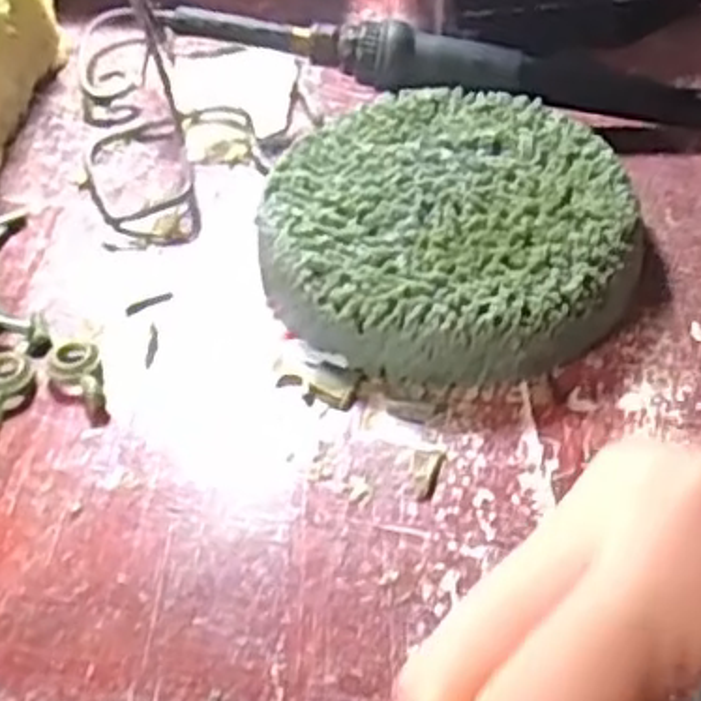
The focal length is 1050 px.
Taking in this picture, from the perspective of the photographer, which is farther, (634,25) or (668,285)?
(634,25)

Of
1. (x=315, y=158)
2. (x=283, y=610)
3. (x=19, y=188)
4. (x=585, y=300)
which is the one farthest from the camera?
(x=19, y=188)

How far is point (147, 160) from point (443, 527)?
0.169m

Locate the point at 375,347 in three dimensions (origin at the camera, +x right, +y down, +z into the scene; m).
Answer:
(0.007, -0.001, 0.269)

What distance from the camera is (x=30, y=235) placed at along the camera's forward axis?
32.2 centimetres

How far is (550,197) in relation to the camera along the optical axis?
0.285 m

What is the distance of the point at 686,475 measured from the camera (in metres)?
0.142

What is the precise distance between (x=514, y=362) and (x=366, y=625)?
78mm

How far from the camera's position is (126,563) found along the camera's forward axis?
24.4 cm

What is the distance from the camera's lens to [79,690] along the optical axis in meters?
0.223

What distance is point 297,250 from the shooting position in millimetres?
279

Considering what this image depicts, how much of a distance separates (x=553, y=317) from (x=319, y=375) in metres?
0.062

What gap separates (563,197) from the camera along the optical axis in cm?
28.5

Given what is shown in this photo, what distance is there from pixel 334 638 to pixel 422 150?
14.1 cm

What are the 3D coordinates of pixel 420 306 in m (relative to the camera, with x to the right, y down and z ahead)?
(0.018, -0.011, 0.264)

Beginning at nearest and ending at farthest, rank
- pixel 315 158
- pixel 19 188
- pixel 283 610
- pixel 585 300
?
1. pixel 283 610
2. pixel 585 300
3. pixel 315 158
4. pixel 19 188

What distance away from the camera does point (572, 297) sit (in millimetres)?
267

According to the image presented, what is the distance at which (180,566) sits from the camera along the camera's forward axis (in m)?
0.243

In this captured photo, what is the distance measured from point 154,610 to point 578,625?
12.3cm

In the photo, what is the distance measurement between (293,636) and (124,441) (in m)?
0.070

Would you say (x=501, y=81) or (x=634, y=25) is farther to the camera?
(x=634, y=25)

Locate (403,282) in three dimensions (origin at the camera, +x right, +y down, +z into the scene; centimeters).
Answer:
(1.4, -1.7, 26.8)
